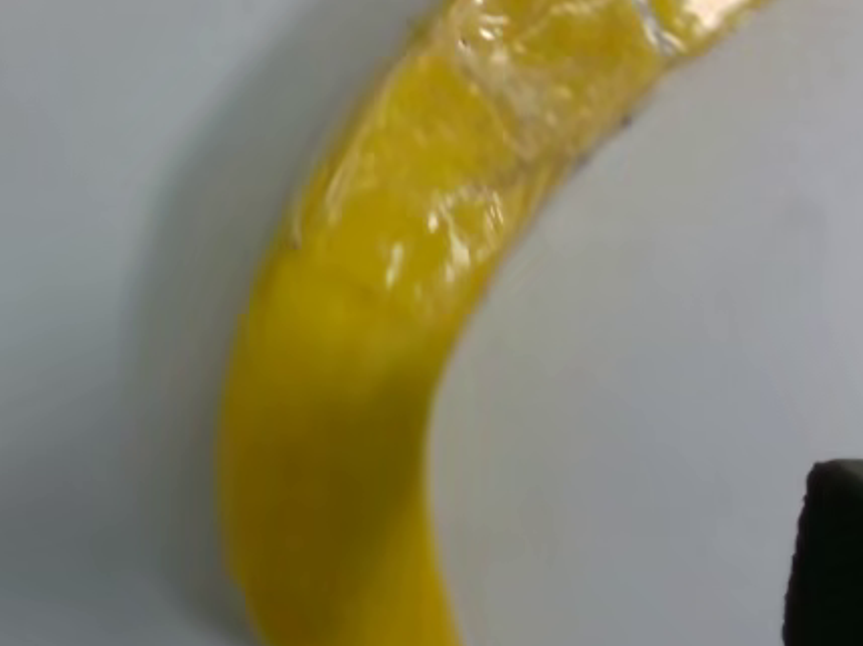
Is the banana located at (405, 385) positioned less than 4 inches from the arm's fingertips? Return a boolean.
true
